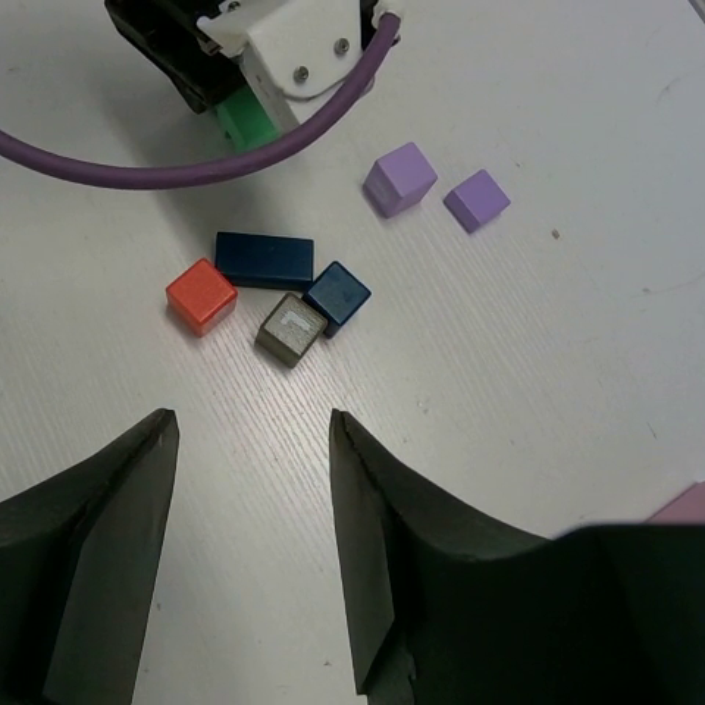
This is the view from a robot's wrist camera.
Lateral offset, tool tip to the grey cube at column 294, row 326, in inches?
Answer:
0.6 in right
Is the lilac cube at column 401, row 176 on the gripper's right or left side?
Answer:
Right
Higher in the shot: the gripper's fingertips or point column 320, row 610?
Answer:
The gripper's fingertips
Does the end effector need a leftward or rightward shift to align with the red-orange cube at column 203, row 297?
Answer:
Left
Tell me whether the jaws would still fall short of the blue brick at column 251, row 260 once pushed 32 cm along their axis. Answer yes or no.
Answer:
No
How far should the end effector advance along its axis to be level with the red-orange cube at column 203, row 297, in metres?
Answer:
0.149 m
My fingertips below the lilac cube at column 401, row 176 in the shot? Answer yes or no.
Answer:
Yes
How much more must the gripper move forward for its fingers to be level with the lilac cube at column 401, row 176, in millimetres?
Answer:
230 mm
